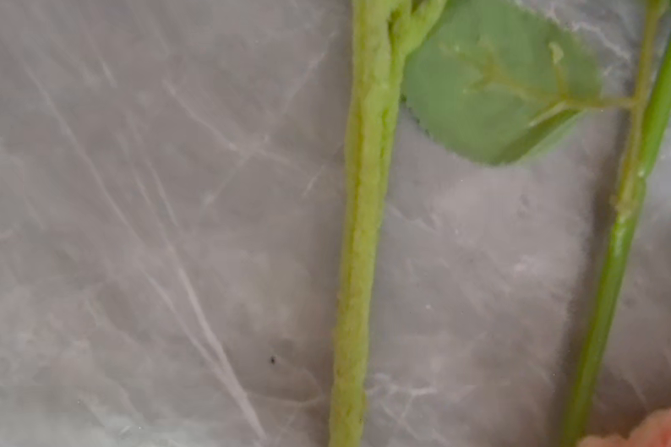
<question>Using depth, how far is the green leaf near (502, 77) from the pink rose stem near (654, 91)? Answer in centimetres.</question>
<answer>About 3 cm</answer>
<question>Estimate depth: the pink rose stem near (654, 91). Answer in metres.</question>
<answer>About 0.12 m</answer>
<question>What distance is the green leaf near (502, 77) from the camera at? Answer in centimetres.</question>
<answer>About 12 cm</answer>
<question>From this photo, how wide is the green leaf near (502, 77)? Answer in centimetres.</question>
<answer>About 4 cm</answer>
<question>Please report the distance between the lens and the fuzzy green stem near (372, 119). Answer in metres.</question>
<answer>About 0.12 m</answer>
